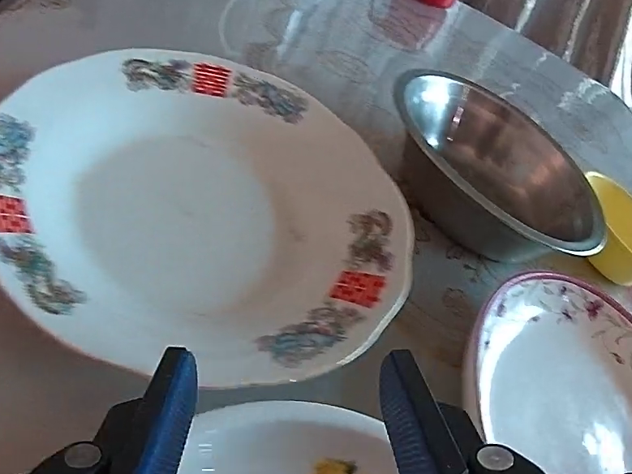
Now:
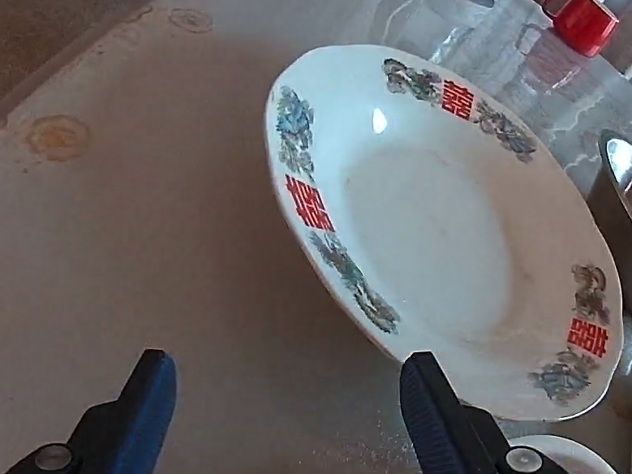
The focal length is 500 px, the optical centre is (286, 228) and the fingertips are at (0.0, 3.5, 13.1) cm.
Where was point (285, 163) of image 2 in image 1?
out of view
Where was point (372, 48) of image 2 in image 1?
[113, 53]
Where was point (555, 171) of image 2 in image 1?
[331, 124]
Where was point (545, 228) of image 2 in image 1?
[318, 184]
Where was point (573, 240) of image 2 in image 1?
[353, 190]
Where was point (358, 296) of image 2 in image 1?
[32, 286]
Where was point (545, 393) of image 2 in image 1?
[270, 355]
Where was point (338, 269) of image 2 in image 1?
[18, 264]
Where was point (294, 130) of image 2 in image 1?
[5, 151]
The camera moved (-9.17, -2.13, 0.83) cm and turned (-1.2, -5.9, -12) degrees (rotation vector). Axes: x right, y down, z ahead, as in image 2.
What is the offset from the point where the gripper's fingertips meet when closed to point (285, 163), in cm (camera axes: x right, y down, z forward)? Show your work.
Same point in image 1: out of view, so can't triangulate
Depth ≈ 16.6 cm
Right of the camera = (x - centre x) × depth / focal length = (285 - 286) × 16.6 / 500 = 0.0 cm
Down from the camera = (y - centre y) × depth / focal length = (163 - 228) × 16.6 / 500 = -2.2 cm
From the fingertips = (right, down, depth) - fingertips = (0.0, -2.2, 16.6) - (0.0, 3.5, 13.1) = (0.0, -5.7, 3.5) cm
Between the fingers? no
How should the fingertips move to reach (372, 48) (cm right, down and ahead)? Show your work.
Same point in image 1: (113, 53)
Lens distortion: too large to triangulate
Depth ≈ 24.0 cm
Right of the camera ≈ 4.4 cm
Down from the camera ≈ -9.2 cm
From the fingertips = (right, down, depth) - fingertips = (4.4, -9.2, 24.0) - (0.0, 3.5, 13.1) = (4.4, -12.7, 10.9) cm
Between the fingers? no
